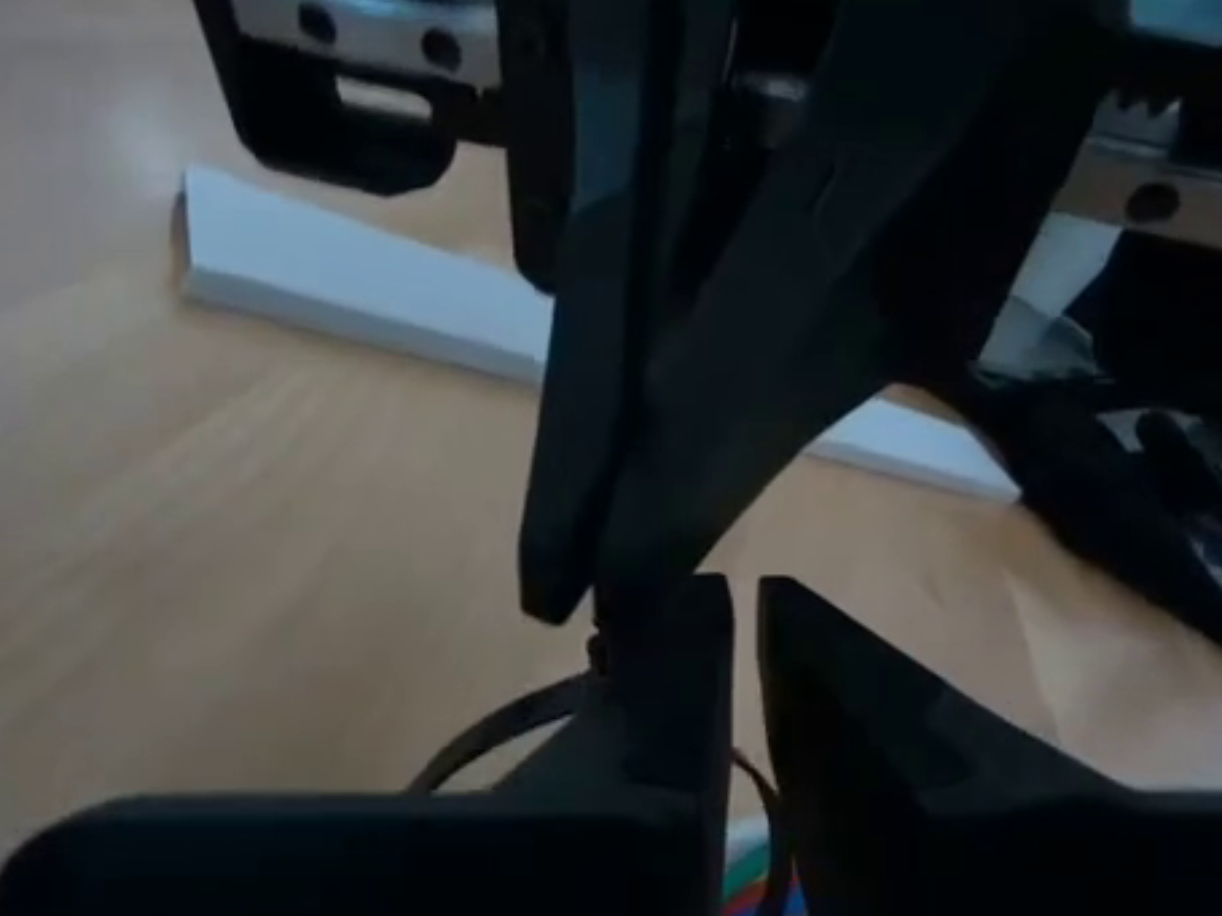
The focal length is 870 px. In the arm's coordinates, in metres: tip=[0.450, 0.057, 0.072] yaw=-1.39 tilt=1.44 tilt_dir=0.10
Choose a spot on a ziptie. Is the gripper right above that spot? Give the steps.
Ziptie: pixel (508, 734)
Spot straight below the gripper: (493, 908)
Gap right in the picture ≈ -0.008 m
Gap up in the picture ≈ 0.021 m
Picture right, in the arm's axes = (cos(yaw), sin(yaw)) = (cos(-1.39), sin(-1.39)) = (0.180, -0.984)
Picture up, in the arm's axes = (-sin(yaw), cos(yaw)) = (0.984, 0.180)
Move = gap right * picture right + gap up * picture up = -0.008 * (0.180, -0.984) + 0.021 * (0.984, 0.180) = (0.019, 0.012) m
Goal = tip + move = (0.450, 0.057) + (0.019, 0.012) = (0.469, 0.069) m
Length of the move = sqrt(0.019^2 + 0.012^2) = 0.022 m
Lined up (within 0.02 m)? 0.022 >= 0.02, so no
